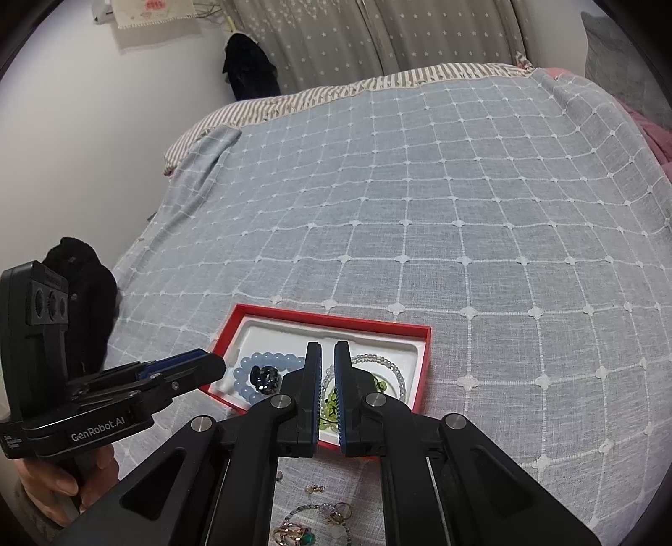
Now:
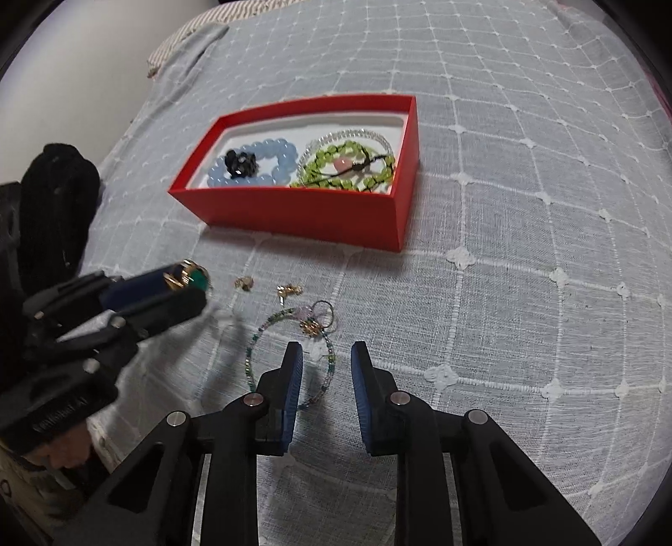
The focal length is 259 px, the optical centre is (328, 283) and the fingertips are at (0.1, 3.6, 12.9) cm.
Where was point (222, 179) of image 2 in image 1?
[249, 391]
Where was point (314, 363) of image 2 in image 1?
[334, 540]
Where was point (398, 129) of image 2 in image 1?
[412, 356]
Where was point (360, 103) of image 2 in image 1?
[377, 326]
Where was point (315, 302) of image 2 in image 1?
[336, 502]
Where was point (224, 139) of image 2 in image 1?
[245, 327]
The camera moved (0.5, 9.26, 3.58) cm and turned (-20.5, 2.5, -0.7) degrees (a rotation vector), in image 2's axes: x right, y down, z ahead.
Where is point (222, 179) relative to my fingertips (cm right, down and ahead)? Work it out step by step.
Match in image 1: (249, 391)
Lens distortion: too large to triangulate
Estimated depth ≈ 17.5 cm
Right of the camera ≈ -8.1 cm
Down from the camera ≈ -8.0 cm
From the fingertips = (right, down, depth) - fingertips = (-8.1, -8.0, 17.5) - (0.1, 3.6, 12.9) = (-8.2, -11.6, 4.6) cm
Would closing now pinch that exact spot? no
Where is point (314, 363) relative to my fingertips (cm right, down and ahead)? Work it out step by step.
Match in image 1: (334, 540)
Lens distortion: too large to triangulate
Estimated depth ≈ 14.4 cm
Right of the camera ≈ -0.8 cm
Down from the camera ≈ 4.6 cm
From the fingertips = (right, down, depth) - fingertips = (-0.8, 4.6, 14.4) - (0.1, 3.6, 12.9) = (-0.9, 1.0, 1.5) cm
Would closing now pinch that exact spot? maybe
